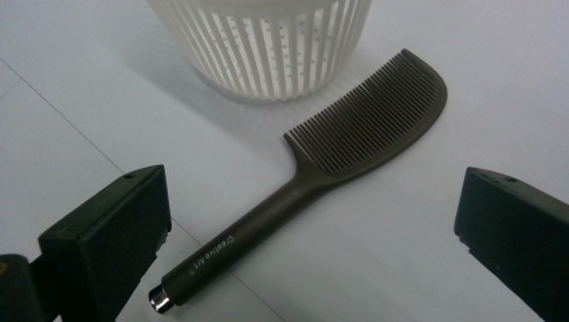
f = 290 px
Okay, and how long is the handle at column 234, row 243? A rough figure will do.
About 10 cm, I think.
